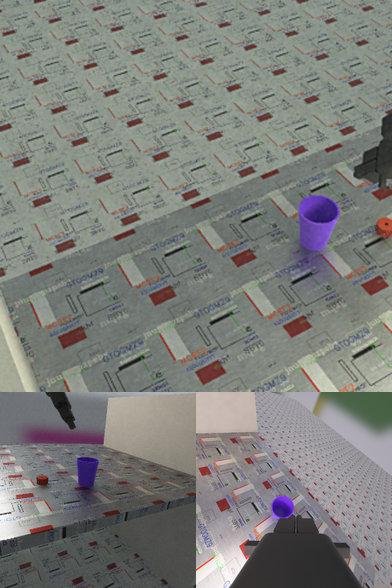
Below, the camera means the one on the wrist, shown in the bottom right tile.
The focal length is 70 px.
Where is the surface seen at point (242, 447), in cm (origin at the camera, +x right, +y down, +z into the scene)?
(-26.2, -22.0, 37.3)

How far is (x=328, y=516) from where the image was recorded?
0.336m

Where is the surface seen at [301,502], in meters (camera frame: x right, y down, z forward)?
(0.032, 0.057, 0.325)

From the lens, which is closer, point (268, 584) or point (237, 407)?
point (268, 584)

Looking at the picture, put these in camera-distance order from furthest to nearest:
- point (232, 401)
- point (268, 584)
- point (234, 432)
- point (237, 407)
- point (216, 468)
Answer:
point (234, 432)
point (237, 407)
point (232, 401)
point (216, 468)
point (268, 584)

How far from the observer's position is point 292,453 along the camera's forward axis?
1517 millimetres

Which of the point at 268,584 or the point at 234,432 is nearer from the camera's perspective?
the point at 268,584

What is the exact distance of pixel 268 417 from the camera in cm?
197.8

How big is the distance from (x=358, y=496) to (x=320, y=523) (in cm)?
175.2

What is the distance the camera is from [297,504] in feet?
1.031

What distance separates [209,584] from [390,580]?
5.912 ft

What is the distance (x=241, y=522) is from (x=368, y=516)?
192.6 centimetres

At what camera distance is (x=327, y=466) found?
172.7 cm

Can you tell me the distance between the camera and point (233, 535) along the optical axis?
0.667ft

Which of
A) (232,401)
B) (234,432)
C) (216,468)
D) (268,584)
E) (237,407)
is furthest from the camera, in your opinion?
(234,432)

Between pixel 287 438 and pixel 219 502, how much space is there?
78.58 inches

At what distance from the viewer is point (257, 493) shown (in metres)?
0.283

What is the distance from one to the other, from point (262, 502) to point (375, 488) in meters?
2.835

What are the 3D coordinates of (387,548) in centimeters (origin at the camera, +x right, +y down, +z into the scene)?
(142.2, 89.8, 111.2)

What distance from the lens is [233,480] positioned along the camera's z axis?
27.6cm

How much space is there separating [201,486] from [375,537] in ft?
6.473

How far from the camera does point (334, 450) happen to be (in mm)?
2294

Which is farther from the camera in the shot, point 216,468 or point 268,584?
point 216,468
